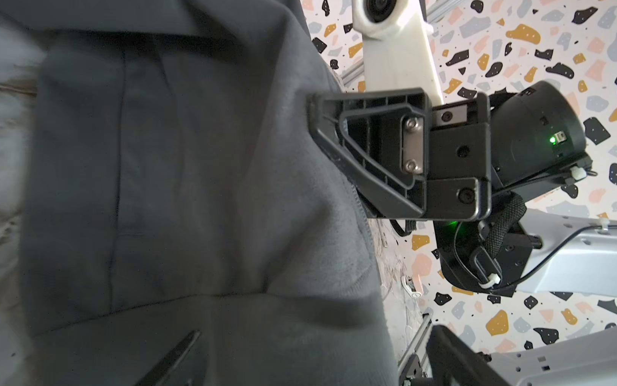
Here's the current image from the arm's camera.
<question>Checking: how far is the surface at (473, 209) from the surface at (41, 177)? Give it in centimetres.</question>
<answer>23.0 cm.</answer>
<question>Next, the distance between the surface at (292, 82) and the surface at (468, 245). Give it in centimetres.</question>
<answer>19.7 cm.</answer>
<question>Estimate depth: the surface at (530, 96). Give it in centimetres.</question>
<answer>17.3 cm.</answer>
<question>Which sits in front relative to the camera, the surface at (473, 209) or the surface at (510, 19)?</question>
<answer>The surface at (473, 209).</answer>
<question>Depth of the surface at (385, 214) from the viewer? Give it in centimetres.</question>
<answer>13.2 cm.</answer>
